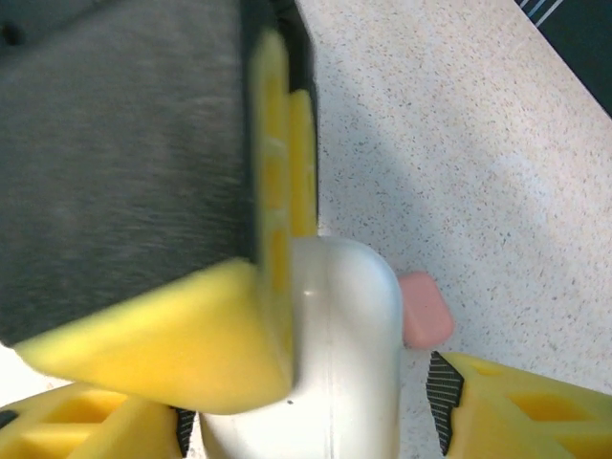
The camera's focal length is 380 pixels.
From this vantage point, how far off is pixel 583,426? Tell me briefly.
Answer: From the viewpoint of this photo, pixel 583,426 is 5.8 centimetres away.
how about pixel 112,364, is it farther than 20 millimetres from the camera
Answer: Yes.
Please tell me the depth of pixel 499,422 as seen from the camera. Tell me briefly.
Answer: The estimated depth of pixel 499,422 from the camera is 6.0 centimetres.
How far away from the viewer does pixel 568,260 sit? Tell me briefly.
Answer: From the viewpoint of this photo, pixel 568,260 is 37.3 centimetres away.
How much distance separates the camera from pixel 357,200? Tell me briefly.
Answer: From where the picture was taken, pixel 357,200 is about 34.3 centimetres away.
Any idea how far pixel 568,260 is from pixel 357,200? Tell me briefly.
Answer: A string stretched from pixel 568,260 to pixel 357,200 would measure 22.7 centimetres.
